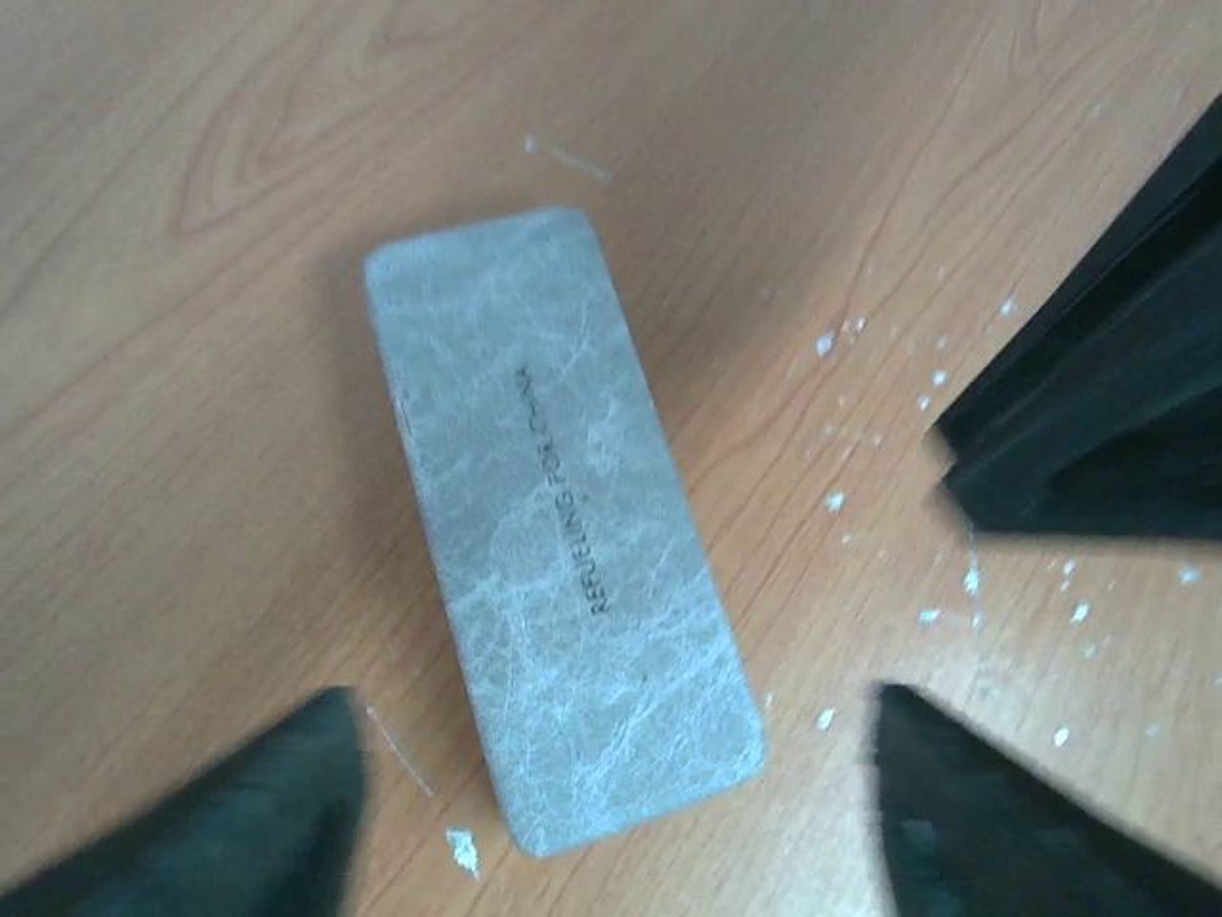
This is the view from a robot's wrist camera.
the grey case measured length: 6.2 in
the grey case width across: 2.6 in
